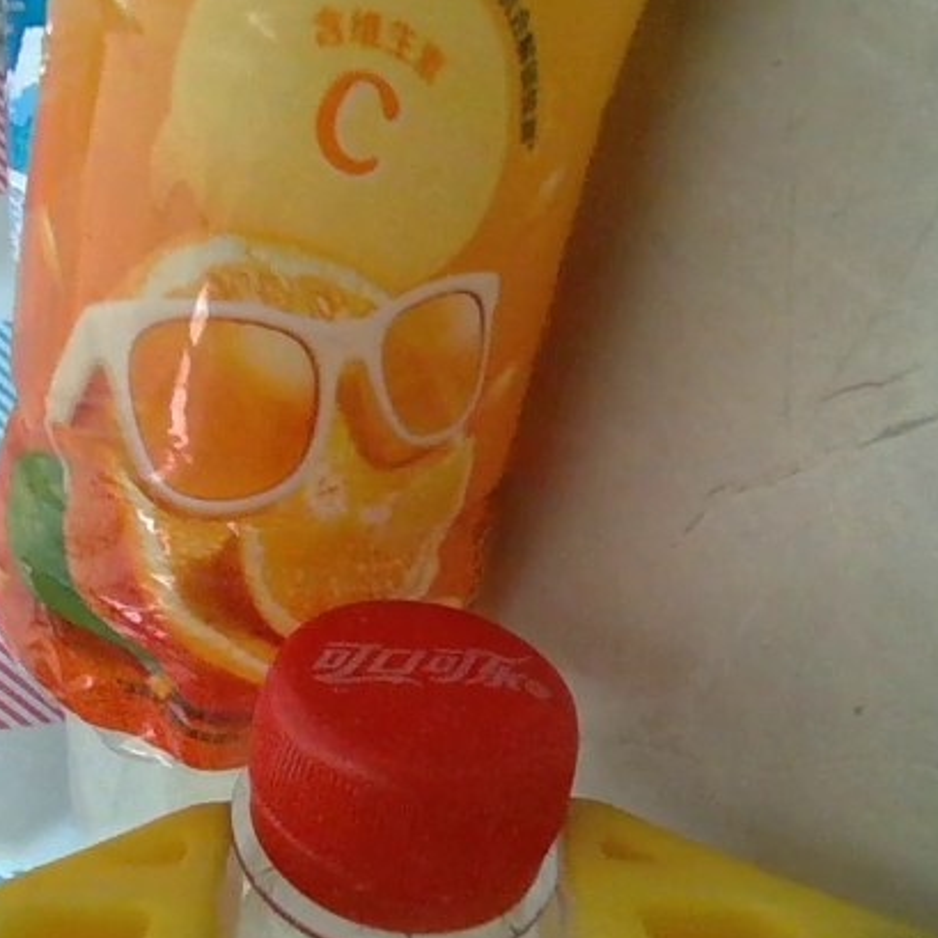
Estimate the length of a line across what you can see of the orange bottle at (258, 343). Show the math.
Physical size ≈ 5.3 cm
Opposite edges: (18, 312), (527, 378)
Apparent size = √((527 - 18)² + (378 - 312)²) = 513 px
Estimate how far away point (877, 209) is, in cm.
7.6
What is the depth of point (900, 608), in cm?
7.5
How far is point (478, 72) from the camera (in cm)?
7.1
